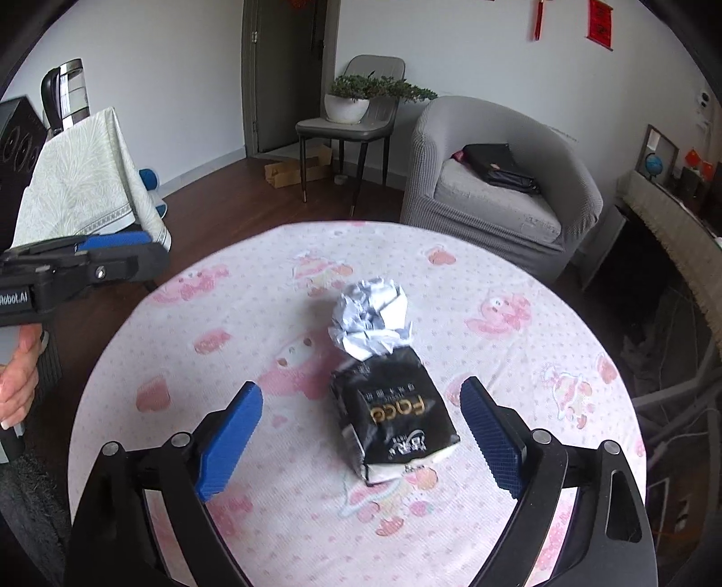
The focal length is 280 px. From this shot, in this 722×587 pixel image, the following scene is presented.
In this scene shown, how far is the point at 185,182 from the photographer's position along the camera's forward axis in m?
1.603

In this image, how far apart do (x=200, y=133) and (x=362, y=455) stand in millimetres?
2243

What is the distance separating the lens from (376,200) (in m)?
1.457

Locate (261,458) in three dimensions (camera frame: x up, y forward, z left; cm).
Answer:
(-8.8, 13.4, 5.7)

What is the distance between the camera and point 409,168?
2.758 ft

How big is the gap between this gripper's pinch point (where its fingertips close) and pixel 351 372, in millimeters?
28

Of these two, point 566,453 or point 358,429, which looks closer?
point 566,453

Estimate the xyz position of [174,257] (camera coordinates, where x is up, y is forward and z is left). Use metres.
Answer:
(0.216, 1.048, 0.847)

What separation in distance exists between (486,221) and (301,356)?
2.850 feet

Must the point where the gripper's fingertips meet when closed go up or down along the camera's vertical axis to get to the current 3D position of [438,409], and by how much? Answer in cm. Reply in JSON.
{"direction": "down", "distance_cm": 2.2}

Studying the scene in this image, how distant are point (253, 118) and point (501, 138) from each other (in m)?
1.888

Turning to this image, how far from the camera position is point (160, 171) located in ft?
4.528

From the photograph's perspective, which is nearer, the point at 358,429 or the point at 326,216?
the point at 358,429

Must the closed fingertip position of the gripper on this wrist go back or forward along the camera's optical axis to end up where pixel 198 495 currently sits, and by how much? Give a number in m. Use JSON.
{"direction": "back", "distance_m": 0.081}

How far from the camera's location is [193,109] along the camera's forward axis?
4.345 ft

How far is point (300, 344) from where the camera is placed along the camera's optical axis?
0.191 metres

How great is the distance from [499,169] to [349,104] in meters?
0.733

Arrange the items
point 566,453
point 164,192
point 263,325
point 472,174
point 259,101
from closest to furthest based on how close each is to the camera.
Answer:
point 566,453
point 263,325
point 472,174
point 164,192
point 259,101

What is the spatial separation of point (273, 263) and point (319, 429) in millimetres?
158

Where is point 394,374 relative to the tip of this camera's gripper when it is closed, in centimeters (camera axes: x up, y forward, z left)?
(-0.3, 2.6, -1.8)

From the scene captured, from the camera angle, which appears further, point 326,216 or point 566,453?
point 326,216

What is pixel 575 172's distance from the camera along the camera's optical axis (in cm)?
69.3

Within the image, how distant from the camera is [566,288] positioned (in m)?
1.097

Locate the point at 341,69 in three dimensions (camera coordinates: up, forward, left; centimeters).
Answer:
(138.3, 119.9, 10.8)

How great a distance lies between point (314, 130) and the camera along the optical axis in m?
1.090

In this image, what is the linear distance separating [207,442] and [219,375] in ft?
0.366

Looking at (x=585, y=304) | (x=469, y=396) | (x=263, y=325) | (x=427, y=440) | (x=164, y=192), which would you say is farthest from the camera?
(x=164, y=192)
